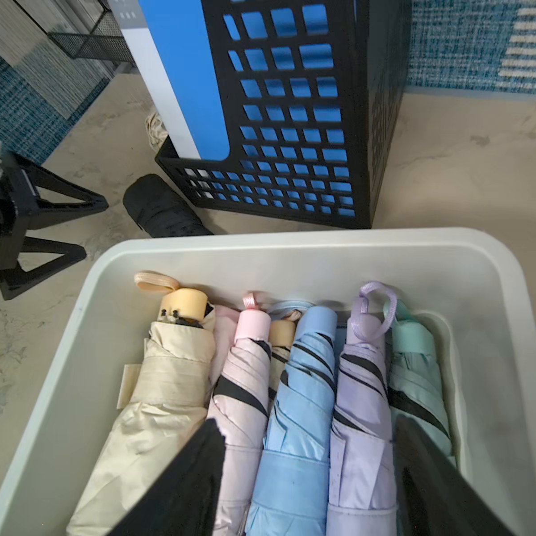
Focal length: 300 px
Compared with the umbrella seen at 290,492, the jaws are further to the right in the image.
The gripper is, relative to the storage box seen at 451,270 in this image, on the left.
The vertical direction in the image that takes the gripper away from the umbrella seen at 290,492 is up.
